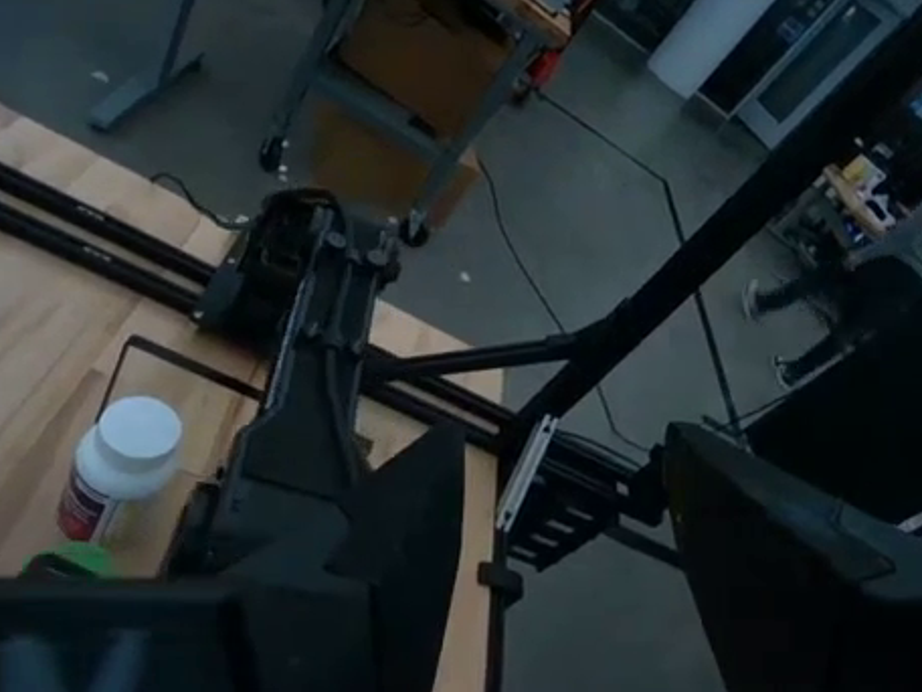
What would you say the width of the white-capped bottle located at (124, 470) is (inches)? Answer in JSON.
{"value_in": 2.3}
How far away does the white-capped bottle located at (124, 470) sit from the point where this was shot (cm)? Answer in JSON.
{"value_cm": 44.5}
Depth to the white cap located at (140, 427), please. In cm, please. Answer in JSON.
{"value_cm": 44.8}
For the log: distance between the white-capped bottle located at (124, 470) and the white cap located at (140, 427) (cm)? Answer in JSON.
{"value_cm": 3.1}
